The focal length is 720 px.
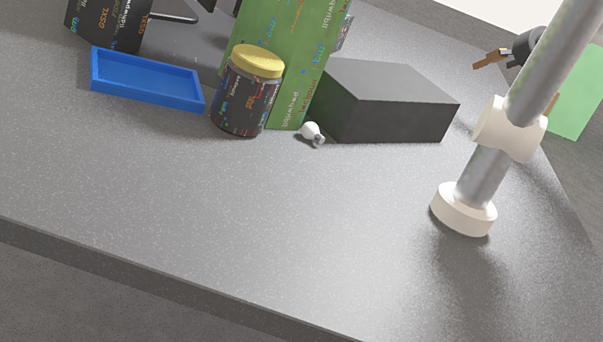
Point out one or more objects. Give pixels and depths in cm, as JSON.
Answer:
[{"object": "bulb", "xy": [312, 132], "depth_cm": 101.1}, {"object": "box", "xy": [380, 103], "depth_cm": 105.1}, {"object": "jar", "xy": [246, 90], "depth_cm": 91.5}, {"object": "tray", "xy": [145, 80], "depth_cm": 98.8}]

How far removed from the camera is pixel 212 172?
2.789ft

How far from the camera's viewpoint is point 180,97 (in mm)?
955

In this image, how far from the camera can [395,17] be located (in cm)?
185.6

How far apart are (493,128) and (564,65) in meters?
0.11

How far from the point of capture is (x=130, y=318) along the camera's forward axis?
1.50 meters

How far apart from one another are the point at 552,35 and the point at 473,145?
1.466 ft

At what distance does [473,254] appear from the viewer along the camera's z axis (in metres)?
0.92

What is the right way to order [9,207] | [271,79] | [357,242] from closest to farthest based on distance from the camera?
1. [9,207]
2. [357,242]
3. [271,79]

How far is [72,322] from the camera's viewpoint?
1434mm

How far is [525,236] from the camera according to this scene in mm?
1017

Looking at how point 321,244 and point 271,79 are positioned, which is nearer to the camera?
point 321,244

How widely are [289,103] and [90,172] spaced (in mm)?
332

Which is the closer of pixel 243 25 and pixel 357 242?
pixel 357 242

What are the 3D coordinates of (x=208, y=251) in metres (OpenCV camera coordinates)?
(-0.093, 0.081, 0.716)

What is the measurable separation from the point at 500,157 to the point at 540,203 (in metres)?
0.27

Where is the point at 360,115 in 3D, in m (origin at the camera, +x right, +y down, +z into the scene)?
(0.085, -0.080, 1.041)

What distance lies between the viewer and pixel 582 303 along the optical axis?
2.988 feet
